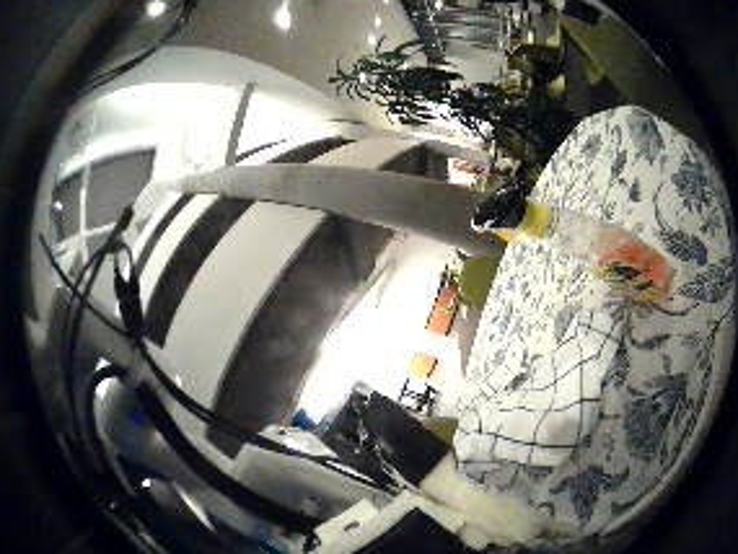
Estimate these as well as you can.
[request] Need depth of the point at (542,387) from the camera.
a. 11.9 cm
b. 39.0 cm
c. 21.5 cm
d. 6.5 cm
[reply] c
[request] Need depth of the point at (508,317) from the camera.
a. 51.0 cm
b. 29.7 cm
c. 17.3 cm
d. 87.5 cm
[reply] a
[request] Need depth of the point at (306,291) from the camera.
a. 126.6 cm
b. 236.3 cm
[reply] b
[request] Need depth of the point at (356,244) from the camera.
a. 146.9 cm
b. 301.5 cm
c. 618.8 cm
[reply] b
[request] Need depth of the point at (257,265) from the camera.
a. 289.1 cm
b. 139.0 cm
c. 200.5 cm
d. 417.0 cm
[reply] c
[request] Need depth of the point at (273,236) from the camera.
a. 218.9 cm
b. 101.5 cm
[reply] a
